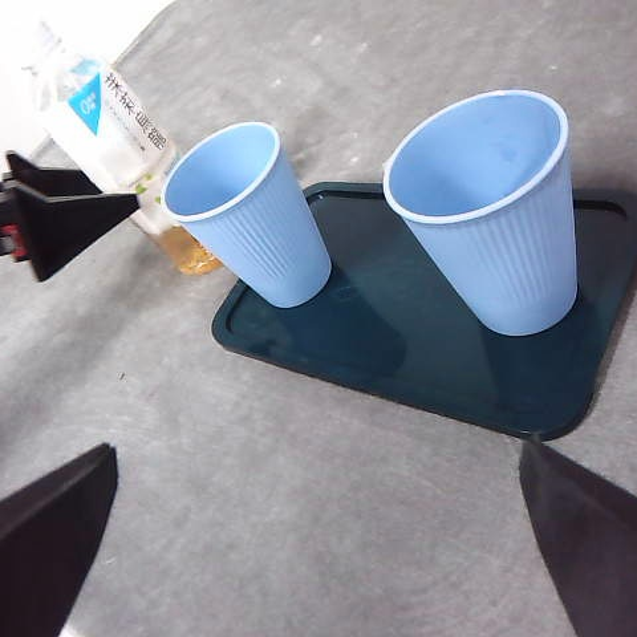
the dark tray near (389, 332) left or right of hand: right
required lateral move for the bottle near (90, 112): left
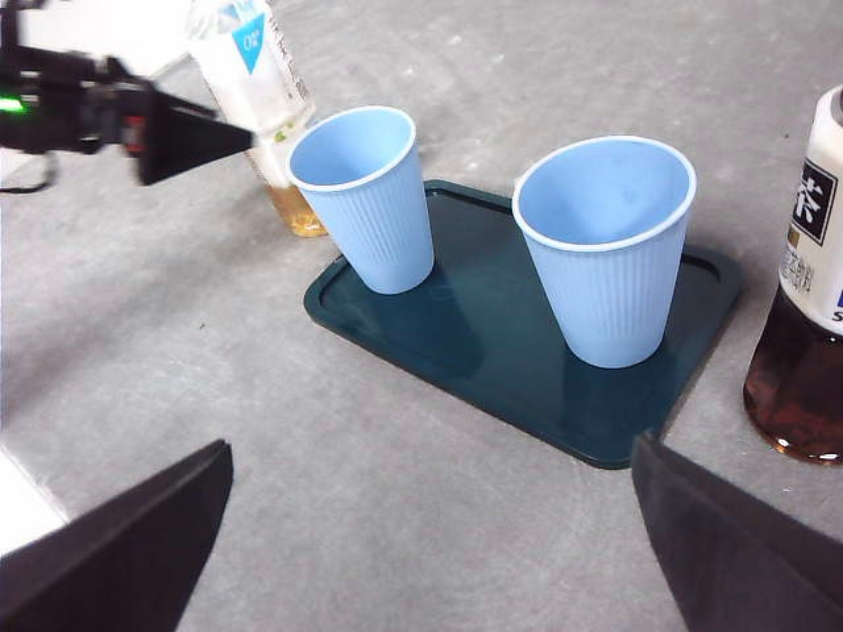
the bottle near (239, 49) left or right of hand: left
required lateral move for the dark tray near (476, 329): right
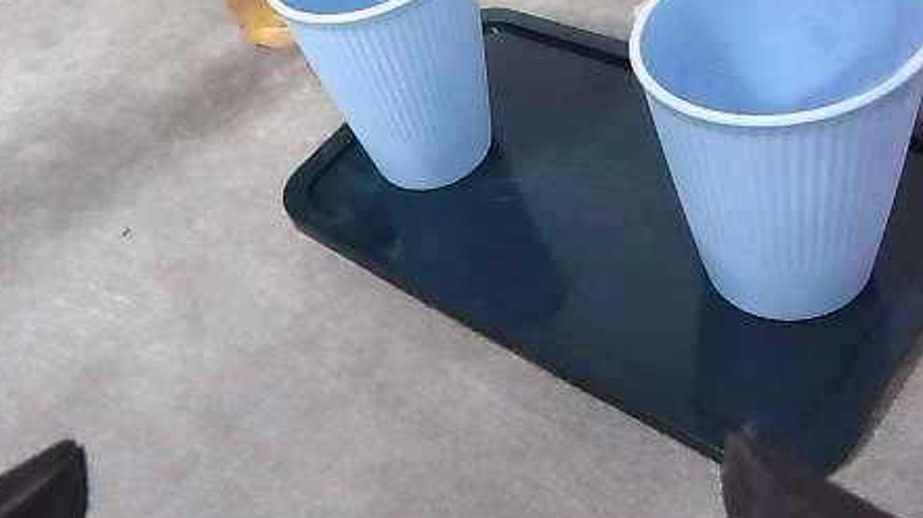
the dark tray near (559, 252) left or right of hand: right
